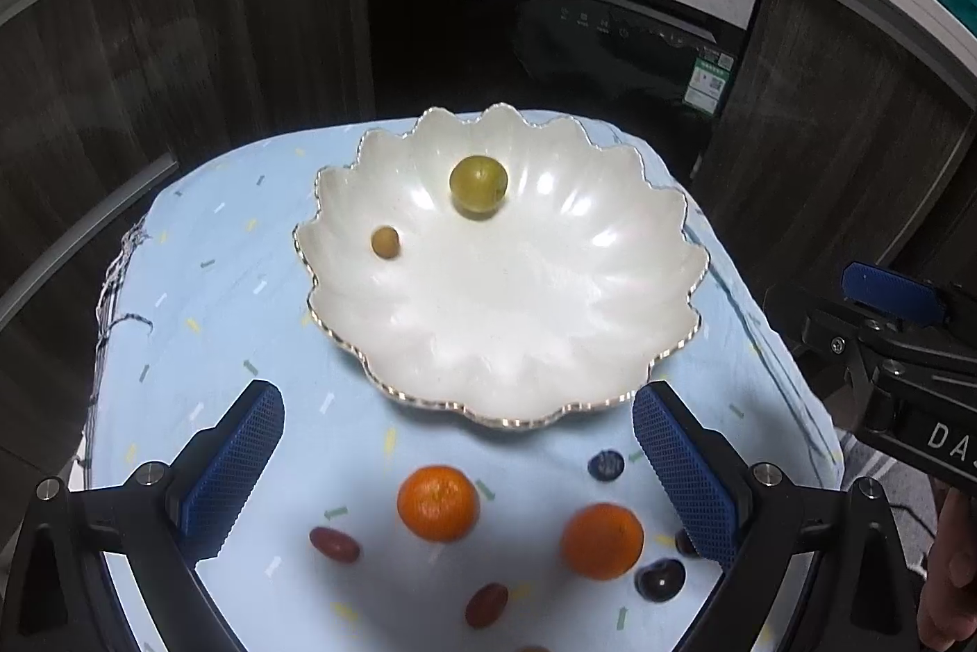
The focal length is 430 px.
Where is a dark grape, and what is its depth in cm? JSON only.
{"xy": [660, 580], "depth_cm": 16.8}
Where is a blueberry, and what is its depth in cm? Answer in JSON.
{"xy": [606, 463], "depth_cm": 22.7}
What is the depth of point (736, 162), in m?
0.453
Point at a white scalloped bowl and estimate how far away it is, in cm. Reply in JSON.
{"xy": [505, 347], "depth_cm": 28.5}
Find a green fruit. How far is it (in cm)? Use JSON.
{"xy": [478, 184], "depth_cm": 34.0}
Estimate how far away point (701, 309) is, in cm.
30.9
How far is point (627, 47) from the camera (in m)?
0.455
